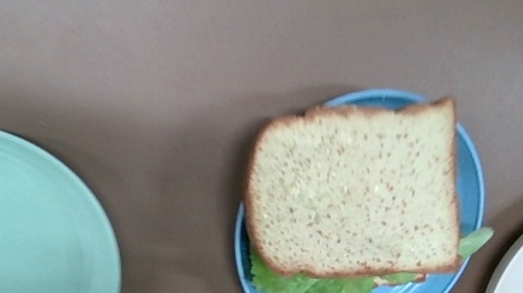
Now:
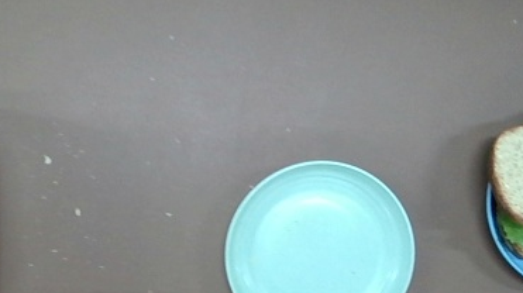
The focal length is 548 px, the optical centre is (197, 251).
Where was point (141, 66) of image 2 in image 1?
out of view
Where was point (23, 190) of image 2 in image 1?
out of view
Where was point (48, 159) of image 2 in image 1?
out of view
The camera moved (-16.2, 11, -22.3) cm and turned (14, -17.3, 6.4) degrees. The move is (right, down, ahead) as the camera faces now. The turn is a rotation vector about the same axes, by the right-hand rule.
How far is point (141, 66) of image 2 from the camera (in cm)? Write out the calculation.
In image 1: out of view, so can't triangulate
Depth by eye ≈ 58.7 cm
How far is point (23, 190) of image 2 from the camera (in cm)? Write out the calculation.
In image 1: out of view, so can't triangulate
Depth by eye ≈ 60.5 cm
